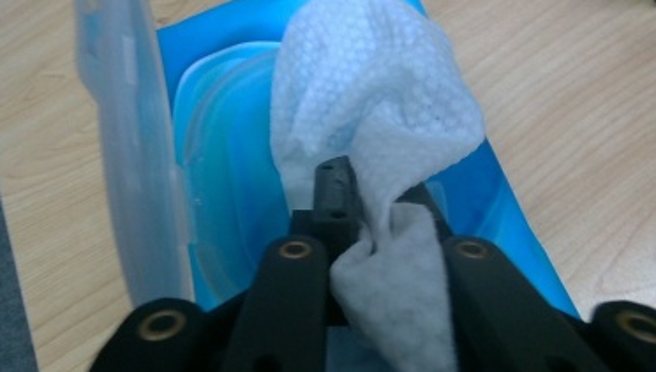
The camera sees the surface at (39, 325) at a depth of 8.1 in.
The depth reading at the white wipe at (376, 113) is 4.3 in.
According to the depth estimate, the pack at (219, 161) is 5.6 in from the camera.
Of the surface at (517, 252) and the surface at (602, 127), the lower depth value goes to the surface at (517, 252).
